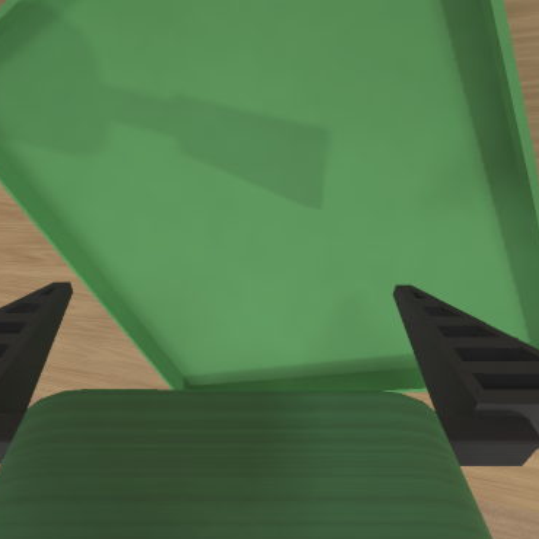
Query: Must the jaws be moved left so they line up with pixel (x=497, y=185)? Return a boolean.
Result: false
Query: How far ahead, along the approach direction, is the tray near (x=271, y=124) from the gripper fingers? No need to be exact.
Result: 39 mm from the fingertips.
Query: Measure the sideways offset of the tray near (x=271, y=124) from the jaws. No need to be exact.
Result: 13 mm right, approximately.
